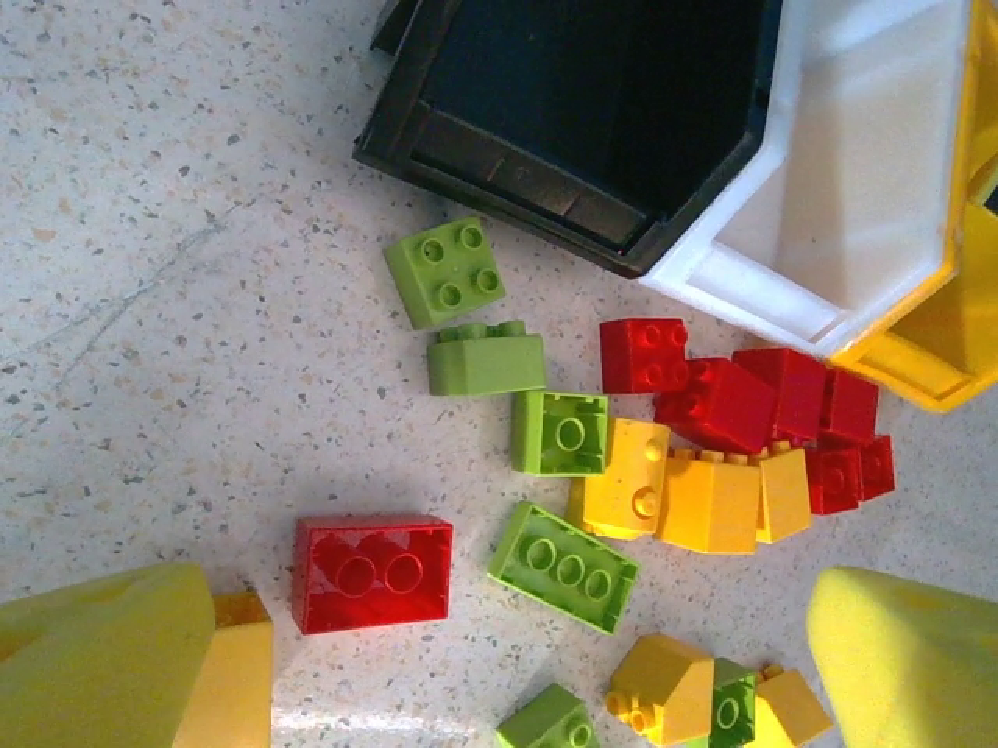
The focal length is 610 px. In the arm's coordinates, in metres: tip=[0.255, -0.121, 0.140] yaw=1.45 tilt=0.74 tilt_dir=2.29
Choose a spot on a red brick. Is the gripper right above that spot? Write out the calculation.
Red brick: pixel (373, 574)
Going straight down, the gripper lands at: (307, 491)
Error right in the picture ≈ 0.016 m
Error up in the picture ≈ -0.024 m
Picture right, in the arm's axes = (cos(yaw), sin(yaw)) = (cos(1.45), sin(1.45)) = (0.121, 0.993)
Picture up, in the arm's axes = (-sin(yaw), cos(yaw)) = (-0.993, 0.121)
Move = error right * picture right + error up * picture up = 0.016 * (0.121, 0.993) + (-0.024) * (-0.993, 0.121) = (0.026, 0.013) m
Target = tip + move = (0.255, -0.121) + (0.026, 0.013) = (0.281, -0.108) m
Distance to move = sqrt(0.026^2 + 0.013^2) = 0.029 m
Lined up (within 0.02 m)? 0.029 >= 0.02, so no
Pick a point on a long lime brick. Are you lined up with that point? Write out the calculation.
Long lime brick: pixel (563, 566)
Going straight down, the gripper lands at: (307, 491)
Error right in the picture ≈ 0.100 m
Error up in the picture ≈ -0.035 m
Picture right, in the arm's axes = (cos(yaw), sin(yaw)) = (cos(1.45), sin(1.45)) = (0.121, 0.993)
Picture up, in the arm's axes = (-sin(yaw), cos(yaw)) = (-0.993, 0.121)
Move = error right * picture right + error up * picture up = 0.100 * (0.121, 0.993) + (-0.035) * (-0.993, 0.121) = (0.047, 0.095) m
Target = tip + move = (0.255, -0.121) + (0.047, 0.095) = (0.302, -0.026) m
Distance to move = sqrt(0.047^2 + 0.095^2) = 0.106 m
Lined up (within 0.02 m)? 0.106 >= 0.02, so no
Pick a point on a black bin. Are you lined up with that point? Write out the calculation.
Black bin: pixel (593, 111)
Going straight down, the gripper lands at: (307, 491)
Error right in the picture ≈ 0.115 m
Error up in the picture ≈ 0.158 m
Picture right, in the arm's axes = (cos(yaw), sin(yaw)) = (cos(1.45), sin(1.45)) = (0.121, 0.993)
Picture up, in the arm's axes = (-sin(yaw), cos(yaw)) = (-0.993, 0.121)
Move = error right * picture right + error up * picture up = 0.115 * (0.121, 0.993) + 0.158 * (-0.993, 0.121) = (-0.143, 0.133) m
Target = tip + move = (0.255, -0.121) + (-0.143, 0.133) = (0.112, 0.012) m
Distance to move = sqrt((-0.143)^2 + 0.133^2) = 0.195 m
Lined up (within 0.02 m)? 0.195 >= 0.02, so no
